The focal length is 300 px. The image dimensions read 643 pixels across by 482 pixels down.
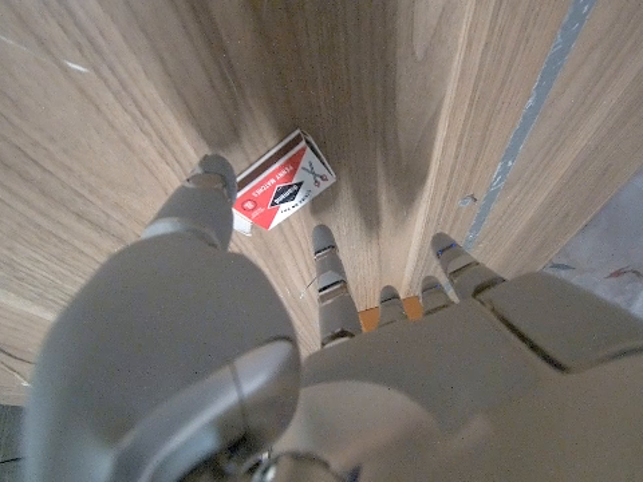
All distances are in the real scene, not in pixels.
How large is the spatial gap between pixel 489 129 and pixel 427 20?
0.102 meters

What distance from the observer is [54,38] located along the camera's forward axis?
0.351 ft

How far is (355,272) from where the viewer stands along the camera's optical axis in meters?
0.307

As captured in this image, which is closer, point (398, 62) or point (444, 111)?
point (398, 62)

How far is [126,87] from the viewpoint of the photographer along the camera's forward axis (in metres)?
0.123

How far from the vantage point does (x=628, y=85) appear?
0.724 ft

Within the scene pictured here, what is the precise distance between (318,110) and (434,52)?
6.6 centimetres

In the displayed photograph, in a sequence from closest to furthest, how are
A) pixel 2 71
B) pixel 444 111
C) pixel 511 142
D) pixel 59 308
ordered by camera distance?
pixel 2 71 < pixel 444 111 < pixel 59 308 < pixel 511 142

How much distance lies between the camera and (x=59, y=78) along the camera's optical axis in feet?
0.378

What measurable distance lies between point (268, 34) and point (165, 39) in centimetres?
3.8

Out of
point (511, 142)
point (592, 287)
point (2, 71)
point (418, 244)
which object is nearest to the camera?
point (2, 71)

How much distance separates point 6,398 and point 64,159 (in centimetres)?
24.6

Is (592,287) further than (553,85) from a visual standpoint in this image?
Yes

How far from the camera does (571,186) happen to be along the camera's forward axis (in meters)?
0.327

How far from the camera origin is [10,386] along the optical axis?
25.2cm

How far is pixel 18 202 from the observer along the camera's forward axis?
0.144 metres

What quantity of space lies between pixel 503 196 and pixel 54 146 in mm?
331

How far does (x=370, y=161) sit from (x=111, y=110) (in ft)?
0.436

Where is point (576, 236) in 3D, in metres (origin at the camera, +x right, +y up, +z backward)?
(0.438, 0.007, -0.476)

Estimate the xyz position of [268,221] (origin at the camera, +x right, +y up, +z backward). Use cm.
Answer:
(-3.2, 1.1, -18.7)

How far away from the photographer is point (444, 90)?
0.170m

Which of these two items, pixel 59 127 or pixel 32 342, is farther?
pixel 32 342

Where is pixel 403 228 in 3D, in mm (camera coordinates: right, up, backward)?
(78, 11, -272)
